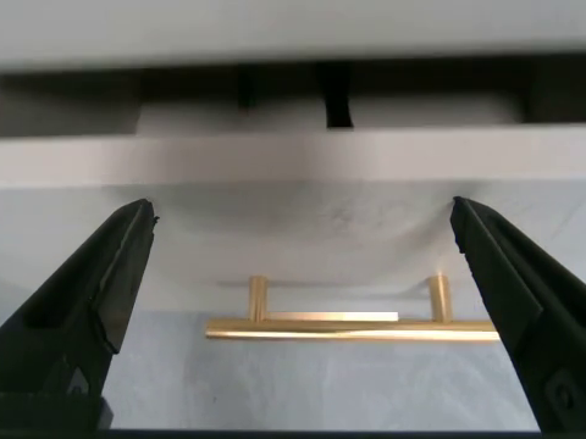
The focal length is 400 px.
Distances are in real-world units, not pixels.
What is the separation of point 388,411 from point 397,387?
1.29 inches

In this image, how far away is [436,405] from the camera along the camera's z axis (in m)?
0.526

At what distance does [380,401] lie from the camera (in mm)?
530

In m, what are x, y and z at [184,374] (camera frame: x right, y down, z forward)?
(-0.152, 0.219, 0.553)

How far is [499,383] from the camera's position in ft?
1.710

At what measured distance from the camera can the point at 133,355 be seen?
0.563 metres

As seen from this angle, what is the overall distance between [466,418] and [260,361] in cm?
27.7

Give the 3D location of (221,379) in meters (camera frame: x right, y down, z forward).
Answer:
(-0.099, 0.223, 0.549)

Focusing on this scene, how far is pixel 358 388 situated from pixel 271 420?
0.123 metres

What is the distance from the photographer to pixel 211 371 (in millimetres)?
553

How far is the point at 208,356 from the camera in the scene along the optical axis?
0.560 metres

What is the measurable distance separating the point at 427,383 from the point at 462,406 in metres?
0.050

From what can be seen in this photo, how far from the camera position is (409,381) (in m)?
0.535

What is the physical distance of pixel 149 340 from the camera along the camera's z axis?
0.568 metres
